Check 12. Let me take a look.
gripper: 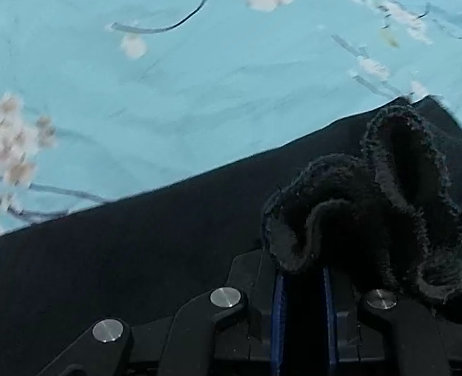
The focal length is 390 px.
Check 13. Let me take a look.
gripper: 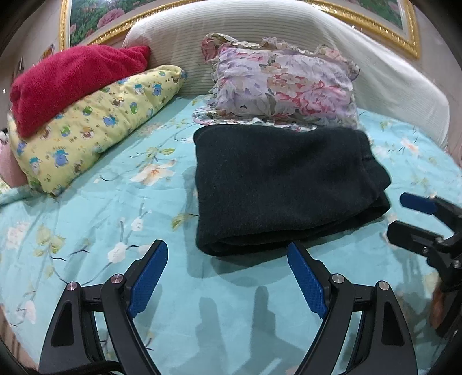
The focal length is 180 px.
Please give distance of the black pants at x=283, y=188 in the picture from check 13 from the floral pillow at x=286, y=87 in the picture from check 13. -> 29.7 centimeters
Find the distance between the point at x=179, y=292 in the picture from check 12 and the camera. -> 12.0 centimeters
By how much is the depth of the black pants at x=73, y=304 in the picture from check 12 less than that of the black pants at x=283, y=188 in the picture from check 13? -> 6.1 centimeters
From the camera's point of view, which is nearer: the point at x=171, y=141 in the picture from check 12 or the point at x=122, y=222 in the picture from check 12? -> The point at x=122, y=222 in the picture from check 12
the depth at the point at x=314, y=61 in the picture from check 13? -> 31.2 centimeters
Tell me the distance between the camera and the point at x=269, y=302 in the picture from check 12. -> 7.3 centimeters
